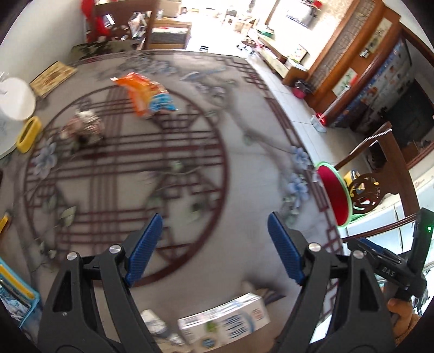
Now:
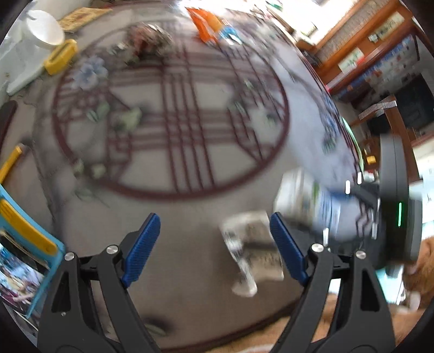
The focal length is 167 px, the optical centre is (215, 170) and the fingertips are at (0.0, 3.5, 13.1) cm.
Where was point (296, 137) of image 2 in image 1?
[231, 224]
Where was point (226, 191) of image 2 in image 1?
[137, 287]
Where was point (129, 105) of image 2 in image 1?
[68, 202]
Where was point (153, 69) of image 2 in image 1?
[87, 161]
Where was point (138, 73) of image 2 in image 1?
[76, 166]
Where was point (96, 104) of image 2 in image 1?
[49, 195]
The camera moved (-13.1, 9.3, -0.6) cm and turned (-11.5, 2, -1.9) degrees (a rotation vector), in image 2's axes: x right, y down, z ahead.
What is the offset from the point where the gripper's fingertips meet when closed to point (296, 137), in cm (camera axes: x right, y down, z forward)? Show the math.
Match in image 1: (231, 224)
Lens distortion: too large to triangulate
Estimated depth ≈ 26.6 cm
Right of the camera ≈ 14.2 cm
Down from the camera ≈ -5.7 cm
Offset = (right, down, depth) - fingertips = (14.2, -5.7, 26.6) - (0.0, 3.5, 13.1) = (14.2, -9.2, 13.5) cm
Between the fingers? no
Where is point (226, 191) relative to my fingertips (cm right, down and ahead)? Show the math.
Match in image 1: (137, 287)
Lens distortion: too large to triangulate
Estimated depth ≈ 19.8 cm
Right of the camera = (x - centre x) · depth / focal length = (226 - 215) · 19.8 / 167 = 1.3 cm
Down from the camera = (y - centre y) · depth / focal length = (191 - 170) · 19.8 / 167 = 2.5 cm
Offset = (right, down, depth) - fingertips = (1.3, 2.5, 19.8) - (0.0, 3.5, 13.1) = (1.3, -1.0, 6.7) cm
Between the fingers? no
